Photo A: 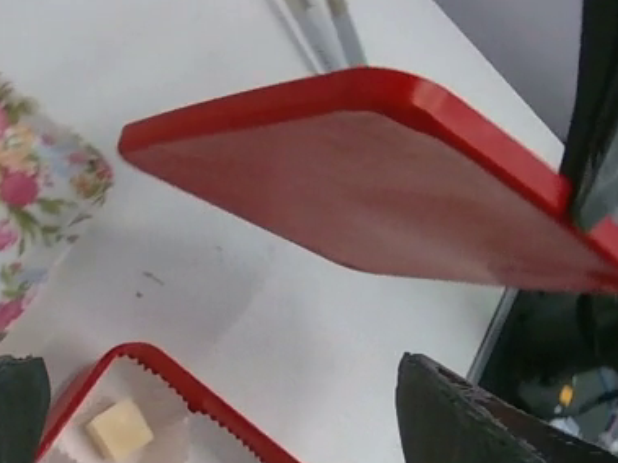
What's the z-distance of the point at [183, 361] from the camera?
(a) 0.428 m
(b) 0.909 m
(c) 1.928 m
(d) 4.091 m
(a)
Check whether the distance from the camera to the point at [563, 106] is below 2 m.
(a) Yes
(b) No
(a)
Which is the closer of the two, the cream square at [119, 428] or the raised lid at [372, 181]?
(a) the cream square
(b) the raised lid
(b)
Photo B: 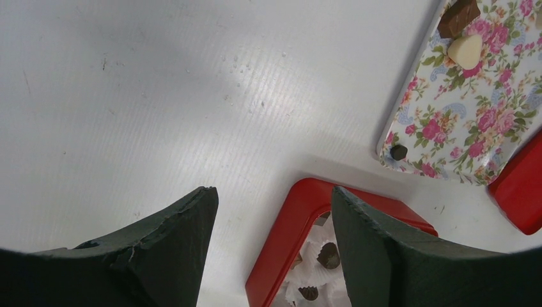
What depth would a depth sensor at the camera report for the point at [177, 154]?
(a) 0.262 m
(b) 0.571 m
(a)
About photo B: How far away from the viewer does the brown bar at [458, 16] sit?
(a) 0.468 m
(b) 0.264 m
(b)
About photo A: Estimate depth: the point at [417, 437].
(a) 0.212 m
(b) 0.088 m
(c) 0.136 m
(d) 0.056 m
(c)
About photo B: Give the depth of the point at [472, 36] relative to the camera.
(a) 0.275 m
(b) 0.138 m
(a)
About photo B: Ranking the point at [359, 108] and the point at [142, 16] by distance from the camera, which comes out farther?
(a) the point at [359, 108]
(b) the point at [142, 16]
(a)
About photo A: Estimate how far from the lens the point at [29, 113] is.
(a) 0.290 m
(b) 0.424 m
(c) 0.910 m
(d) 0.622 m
(b)
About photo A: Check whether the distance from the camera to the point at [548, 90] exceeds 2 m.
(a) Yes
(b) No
(b)
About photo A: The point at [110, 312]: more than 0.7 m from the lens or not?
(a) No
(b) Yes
(a)
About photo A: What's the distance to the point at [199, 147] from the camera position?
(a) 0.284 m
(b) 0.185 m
(a)
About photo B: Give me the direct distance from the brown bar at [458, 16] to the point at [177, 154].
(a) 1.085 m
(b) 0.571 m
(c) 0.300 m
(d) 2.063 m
(c)
